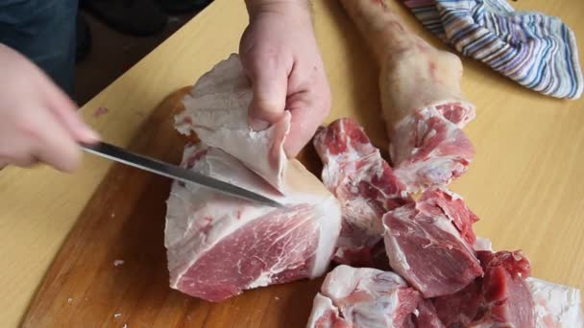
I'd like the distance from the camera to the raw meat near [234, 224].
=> 779 millimeters.
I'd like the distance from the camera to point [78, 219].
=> 841 millimeters.
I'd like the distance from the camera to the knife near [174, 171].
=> 758 millimeters.
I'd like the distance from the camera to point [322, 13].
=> 1028 millimeters.
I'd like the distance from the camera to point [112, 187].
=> 859 millimeters.
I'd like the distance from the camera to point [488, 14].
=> 1042 millimeters.
